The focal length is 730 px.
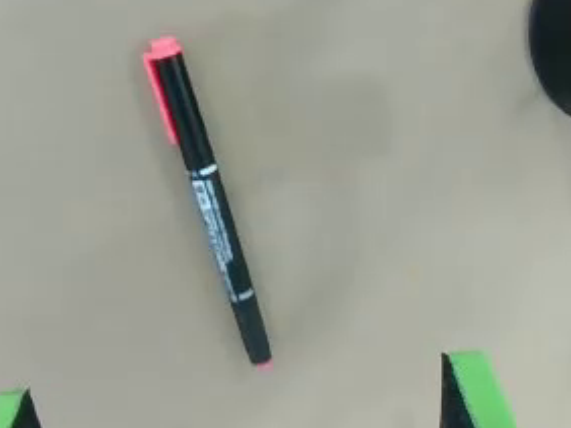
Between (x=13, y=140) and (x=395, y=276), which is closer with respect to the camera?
(x=13, y=140)

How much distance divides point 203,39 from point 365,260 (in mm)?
108

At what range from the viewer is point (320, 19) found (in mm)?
256

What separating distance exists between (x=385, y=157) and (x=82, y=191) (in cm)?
11.5

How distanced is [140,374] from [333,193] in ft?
0.35

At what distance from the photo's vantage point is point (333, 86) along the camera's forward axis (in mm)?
266

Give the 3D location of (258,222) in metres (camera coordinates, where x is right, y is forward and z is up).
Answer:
(-0.010, 0.279, -0.003)

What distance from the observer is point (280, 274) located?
0.29 metres

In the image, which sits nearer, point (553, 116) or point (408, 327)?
point (553, 116)

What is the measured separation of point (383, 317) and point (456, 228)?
48mm

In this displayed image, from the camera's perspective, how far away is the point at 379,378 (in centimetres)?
31.5

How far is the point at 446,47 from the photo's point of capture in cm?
26.9

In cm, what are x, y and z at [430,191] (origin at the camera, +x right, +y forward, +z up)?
(5.8, 28.8, 0.9)

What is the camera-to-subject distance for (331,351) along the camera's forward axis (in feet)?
1.00

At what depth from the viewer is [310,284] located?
292 mm

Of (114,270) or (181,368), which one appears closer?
(114,270)

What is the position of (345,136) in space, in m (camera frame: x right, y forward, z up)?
(0.022, 0.273, 0.029)

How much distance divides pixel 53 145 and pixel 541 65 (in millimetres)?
189

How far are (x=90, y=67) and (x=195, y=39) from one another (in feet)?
0.12

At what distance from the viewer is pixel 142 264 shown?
275 mm

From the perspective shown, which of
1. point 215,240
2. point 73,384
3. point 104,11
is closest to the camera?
point 104,11

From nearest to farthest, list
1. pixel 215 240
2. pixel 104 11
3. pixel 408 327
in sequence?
pixel 104 11
pixel 215 240
pixel 408 327

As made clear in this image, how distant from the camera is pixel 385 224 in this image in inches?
11.37
